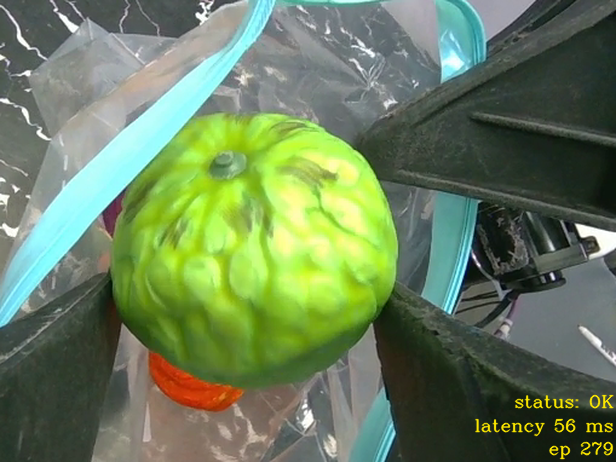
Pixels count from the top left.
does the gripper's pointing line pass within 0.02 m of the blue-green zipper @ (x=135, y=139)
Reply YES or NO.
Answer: NO
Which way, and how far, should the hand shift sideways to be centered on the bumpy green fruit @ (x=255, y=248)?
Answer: right: 0.003 m
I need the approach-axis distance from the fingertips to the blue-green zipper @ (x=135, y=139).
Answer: 0.010 m
